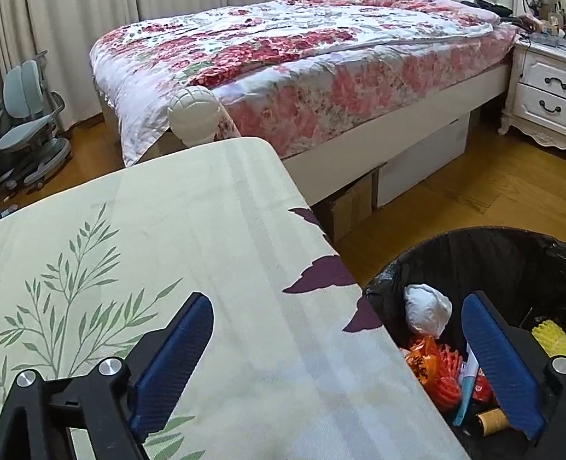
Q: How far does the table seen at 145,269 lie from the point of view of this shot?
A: around 0.229 meters
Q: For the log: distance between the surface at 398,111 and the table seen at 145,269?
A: around 0.890 meters
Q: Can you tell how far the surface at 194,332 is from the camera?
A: around 0.111 meters
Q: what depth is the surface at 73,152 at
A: around 2.097 meters
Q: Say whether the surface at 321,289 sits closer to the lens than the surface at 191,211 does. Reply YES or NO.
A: YES
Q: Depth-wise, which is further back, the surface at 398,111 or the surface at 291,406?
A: the surface at 398,111
